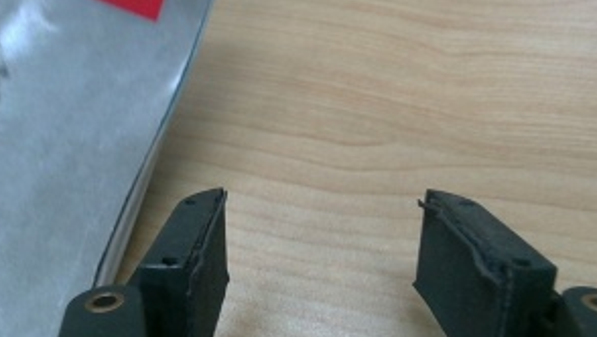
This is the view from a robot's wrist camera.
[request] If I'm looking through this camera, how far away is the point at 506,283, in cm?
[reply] about 6.2 cm
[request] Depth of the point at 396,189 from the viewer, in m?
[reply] about 0.134 m
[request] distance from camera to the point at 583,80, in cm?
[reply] about 15.6 cm
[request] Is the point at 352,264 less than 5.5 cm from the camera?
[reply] no
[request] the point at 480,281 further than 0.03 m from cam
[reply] yes
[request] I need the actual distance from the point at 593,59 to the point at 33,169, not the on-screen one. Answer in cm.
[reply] about 18.9 cm
